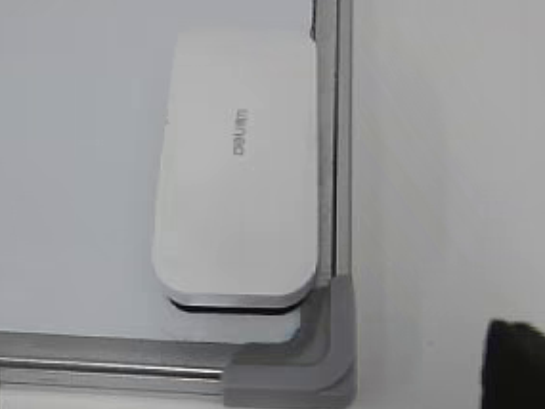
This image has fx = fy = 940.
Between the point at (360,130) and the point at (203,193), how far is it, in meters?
It comes to 0.093 meters.
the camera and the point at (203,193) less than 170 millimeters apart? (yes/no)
No.
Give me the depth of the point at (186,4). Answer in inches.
I'd estimate 17.9 inches.
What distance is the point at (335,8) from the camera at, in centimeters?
Maybe 45.5 centimeters.
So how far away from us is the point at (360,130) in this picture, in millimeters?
Roughly 415 millimeters from the viewpoint.
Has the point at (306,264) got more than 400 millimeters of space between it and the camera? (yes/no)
No.
